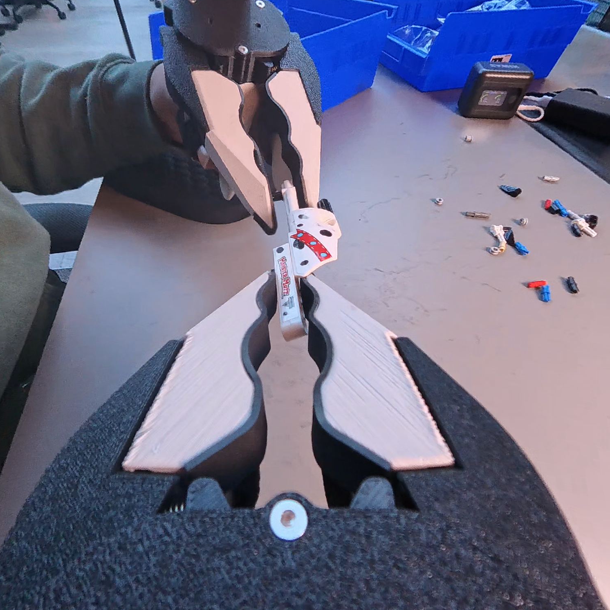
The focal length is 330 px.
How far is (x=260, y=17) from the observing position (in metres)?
0.210

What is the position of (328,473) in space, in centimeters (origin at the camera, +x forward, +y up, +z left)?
(7.7, -4.0, -0.5)

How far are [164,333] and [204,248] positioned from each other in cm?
9.5

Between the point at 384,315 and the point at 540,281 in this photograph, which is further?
the point at 540,281

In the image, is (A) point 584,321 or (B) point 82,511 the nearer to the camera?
(B) point 82,511

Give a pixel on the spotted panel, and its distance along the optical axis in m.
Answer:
(310,243), 0.152 m

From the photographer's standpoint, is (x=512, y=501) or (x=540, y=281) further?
(x=540, y=281)

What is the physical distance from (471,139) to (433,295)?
299mm

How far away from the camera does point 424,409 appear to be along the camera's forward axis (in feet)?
0.248

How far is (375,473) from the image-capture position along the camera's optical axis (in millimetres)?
65

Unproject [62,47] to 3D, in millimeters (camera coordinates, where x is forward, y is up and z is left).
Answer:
(2714, 2161, 2048)

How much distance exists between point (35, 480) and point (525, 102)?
28.82 inches

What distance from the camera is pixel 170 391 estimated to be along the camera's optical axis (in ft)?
0.253

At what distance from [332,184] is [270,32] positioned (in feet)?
0.593

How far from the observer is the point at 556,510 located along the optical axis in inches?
2.30

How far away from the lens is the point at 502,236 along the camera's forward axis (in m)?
0.325

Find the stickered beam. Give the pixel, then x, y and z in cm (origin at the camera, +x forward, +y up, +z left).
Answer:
[288, 298], at (12.7, 0.2, 0.7)

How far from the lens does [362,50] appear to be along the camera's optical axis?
482mm

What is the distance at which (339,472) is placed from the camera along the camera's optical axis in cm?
7.4
